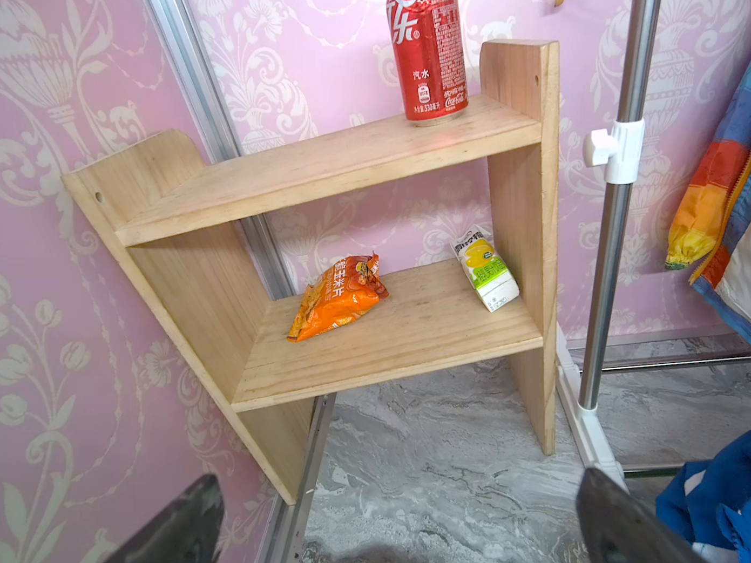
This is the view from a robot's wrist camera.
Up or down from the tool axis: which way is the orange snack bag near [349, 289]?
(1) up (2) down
2
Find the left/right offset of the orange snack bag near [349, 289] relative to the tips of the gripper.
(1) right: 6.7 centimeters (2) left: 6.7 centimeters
2
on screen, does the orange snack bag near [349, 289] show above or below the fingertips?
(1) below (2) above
2
